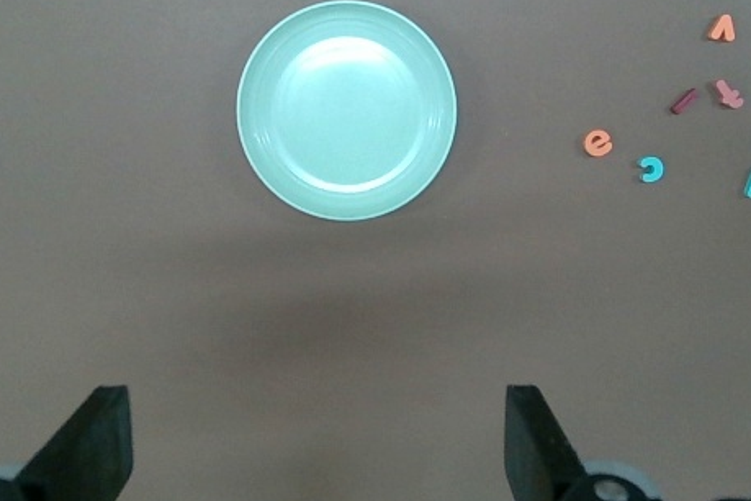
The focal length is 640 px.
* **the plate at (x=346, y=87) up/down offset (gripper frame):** up by 4 inches
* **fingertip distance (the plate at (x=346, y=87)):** 17 inches
